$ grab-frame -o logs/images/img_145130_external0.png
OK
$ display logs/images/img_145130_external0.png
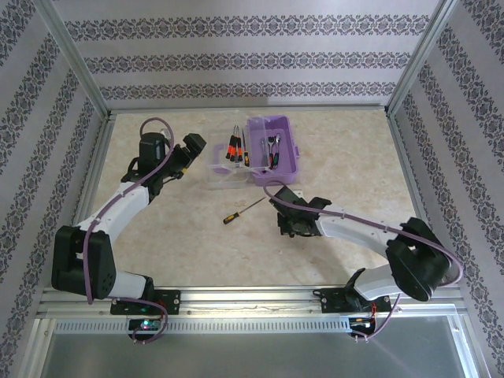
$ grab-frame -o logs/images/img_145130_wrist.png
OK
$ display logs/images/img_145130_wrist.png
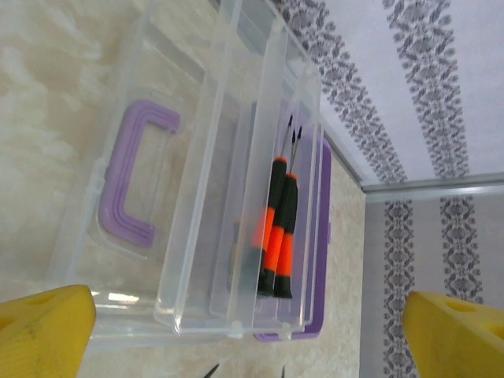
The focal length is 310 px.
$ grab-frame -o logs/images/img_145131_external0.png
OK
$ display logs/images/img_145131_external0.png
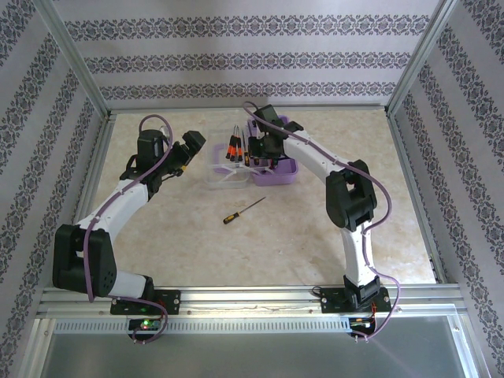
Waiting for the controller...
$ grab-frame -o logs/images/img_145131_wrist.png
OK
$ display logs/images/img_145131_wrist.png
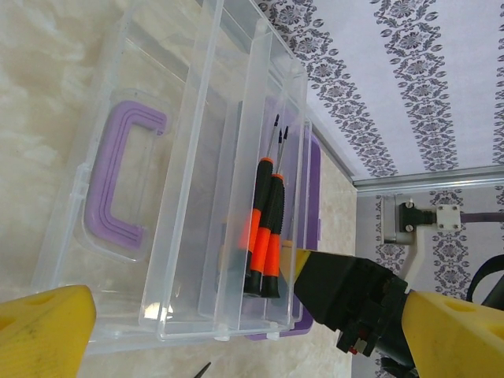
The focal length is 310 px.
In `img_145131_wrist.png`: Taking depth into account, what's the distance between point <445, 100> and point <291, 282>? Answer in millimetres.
492 mm.
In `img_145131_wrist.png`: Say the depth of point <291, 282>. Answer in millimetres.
240 mm.
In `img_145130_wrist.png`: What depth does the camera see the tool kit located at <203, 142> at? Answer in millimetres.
170 mm.
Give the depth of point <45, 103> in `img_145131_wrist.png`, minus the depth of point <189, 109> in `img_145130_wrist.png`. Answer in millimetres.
-105 mm.
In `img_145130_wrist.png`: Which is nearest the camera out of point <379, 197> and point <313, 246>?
Point <313, 246>.
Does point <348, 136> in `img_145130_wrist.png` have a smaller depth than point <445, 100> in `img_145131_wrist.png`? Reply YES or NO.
NO.
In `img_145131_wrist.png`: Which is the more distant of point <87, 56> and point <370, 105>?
Point <370, 105>.
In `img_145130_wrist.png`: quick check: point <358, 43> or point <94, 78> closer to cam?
Point <94, 78>.
